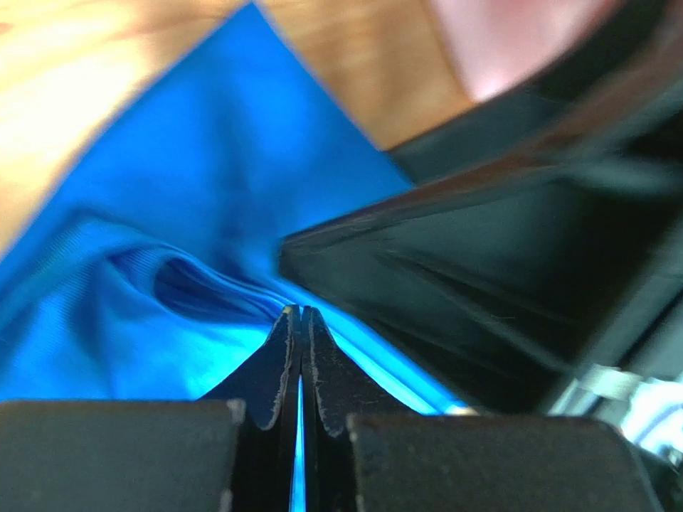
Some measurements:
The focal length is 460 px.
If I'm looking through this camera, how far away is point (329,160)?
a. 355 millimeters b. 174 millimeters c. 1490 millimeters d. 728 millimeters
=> b.
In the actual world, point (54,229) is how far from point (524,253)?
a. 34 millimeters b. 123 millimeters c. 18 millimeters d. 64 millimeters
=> b.
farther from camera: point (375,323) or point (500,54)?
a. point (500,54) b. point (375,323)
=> a.
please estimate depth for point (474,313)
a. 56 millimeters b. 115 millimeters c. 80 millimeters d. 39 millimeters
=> b.
